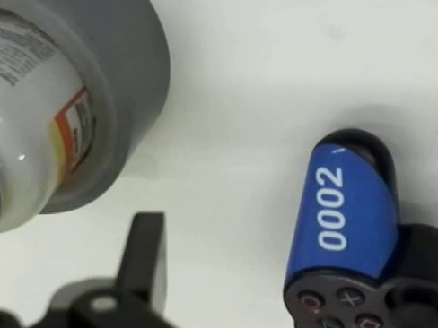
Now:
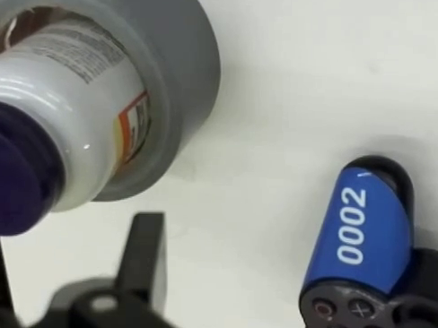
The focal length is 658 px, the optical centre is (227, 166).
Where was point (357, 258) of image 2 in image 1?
[340, 243]
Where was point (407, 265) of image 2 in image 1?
[396, 245]
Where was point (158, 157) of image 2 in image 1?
[109, 158]
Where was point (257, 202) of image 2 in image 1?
[227, 193]
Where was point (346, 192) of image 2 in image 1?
[321, 172]
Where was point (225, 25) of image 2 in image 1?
[168, 4]
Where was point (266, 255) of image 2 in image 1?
[244, 249]
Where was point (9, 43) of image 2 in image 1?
out of view
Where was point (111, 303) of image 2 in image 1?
on the gripper
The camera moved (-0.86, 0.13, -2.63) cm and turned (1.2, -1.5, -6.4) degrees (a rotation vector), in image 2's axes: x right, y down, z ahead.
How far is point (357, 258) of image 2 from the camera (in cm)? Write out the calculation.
Same point in image 1: (340, 243)
Lens distortion: small
With the camera's turn undone = (340, 243) rotated by (-1.2, 1.5, 6.4) degrees = (348, 271)
Parallax in y = 271 − 258 = 13 px
Pixels from centre = 271 − 166 = 105 px
Depth = (focal length × move down − pixels from centre × move ahead) ÷ parallax = (658 × 0.13 − 105 × (-2.63)) ÷ 13 = (85.54 − (-276.15)) ÷ 13 = 361.69 ÷ 13 = 27.8 cm
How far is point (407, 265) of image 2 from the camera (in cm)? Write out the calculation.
Same point in image 1: (396, 245)
Lens distortion: small
With the camera's turn undone = (396, 245) rotated by (-1.2, 1.5, 6.4) degrees = (404, 279)
Parallax in y = 279 − 265 = 14 px
Pixels from centre = 279 − 166 = 113 px
Depth = (focal length × move down − pixels from centre × move ahead) ÷ parallax = (658 × 0.13 − 113 × (-2.63)) ÷ 14 = (85.54 − (-297.19)) ÷ 14 = 382.73 ÷ 14 = 27.3 cm
